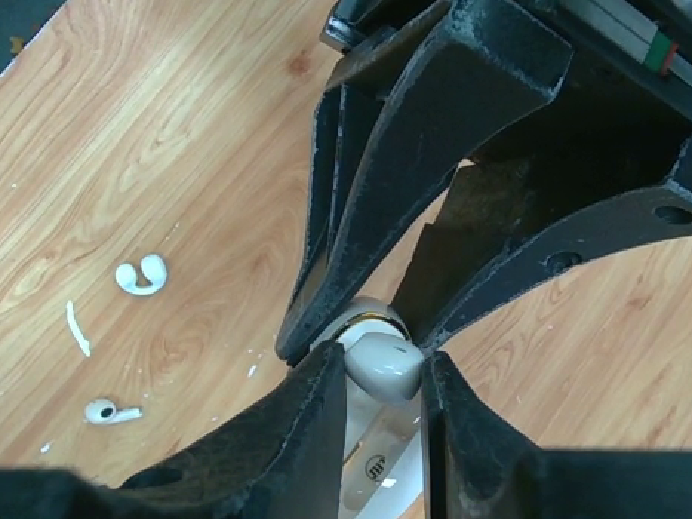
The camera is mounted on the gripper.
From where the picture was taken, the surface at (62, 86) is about 37.0 cm away.
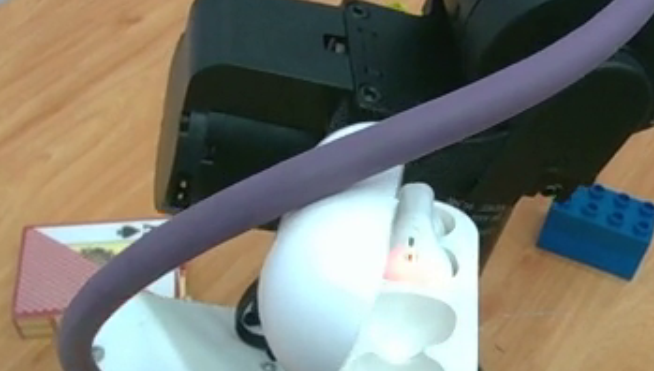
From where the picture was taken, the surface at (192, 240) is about 13.5 cm away.
